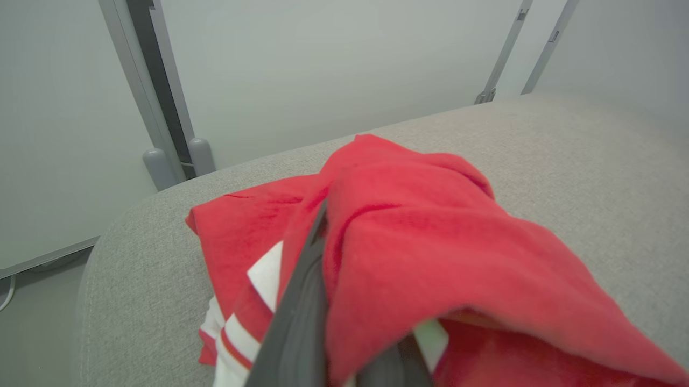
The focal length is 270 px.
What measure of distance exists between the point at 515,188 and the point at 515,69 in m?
0.933

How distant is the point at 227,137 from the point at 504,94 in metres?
1.040

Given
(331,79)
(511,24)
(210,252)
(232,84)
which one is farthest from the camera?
(511,24)

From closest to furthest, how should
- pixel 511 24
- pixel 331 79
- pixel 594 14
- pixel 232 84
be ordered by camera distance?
pixel 232 84 → pixel 331 79 → pixel 594 14 → pixel 511 24

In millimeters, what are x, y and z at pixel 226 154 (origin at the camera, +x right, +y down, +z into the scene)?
(-257, -85, 587)

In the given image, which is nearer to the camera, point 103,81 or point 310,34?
point 103,81

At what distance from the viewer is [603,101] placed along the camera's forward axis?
0.582 m

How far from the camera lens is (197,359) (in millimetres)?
149

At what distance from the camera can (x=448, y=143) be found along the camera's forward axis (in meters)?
0.349

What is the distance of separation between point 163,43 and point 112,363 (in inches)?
17.47

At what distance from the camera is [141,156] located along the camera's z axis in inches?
19.03

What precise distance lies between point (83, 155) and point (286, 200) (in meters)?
0.489

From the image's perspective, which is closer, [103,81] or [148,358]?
[148,358]

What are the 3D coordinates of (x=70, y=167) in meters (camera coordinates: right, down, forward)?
(-0.456, -0.042, 0.423)

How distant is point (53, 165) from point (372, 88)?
0.669 metres

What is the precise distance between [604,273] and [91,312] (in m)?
0.395

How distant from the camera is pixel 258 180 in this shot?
27.5cm

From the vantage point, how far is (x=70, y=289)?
50.8 centimetres

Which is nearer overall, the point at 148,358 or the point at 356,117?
the point at 148,358

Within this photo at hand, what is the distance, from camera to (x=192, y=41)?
1.389ft

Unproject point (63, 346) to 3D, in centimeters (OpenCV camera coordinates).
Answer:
(-49.5, 27.6, 43.4)

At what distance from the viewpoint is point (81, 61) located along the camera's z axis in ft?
1.169

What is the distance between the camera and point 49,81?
0.347 m
